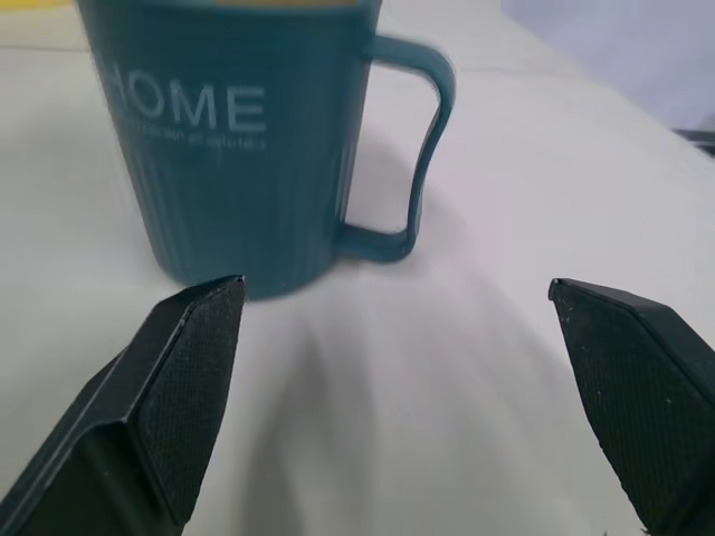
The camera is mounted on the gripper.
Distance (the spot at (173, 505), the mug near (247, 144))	8.0 cm.
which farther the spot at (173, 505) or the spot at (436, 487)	The spot at (436, 487).
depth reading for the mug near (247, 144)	11.0 cm.
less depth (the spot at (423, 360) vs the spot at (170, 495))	The spot at (170, 495).
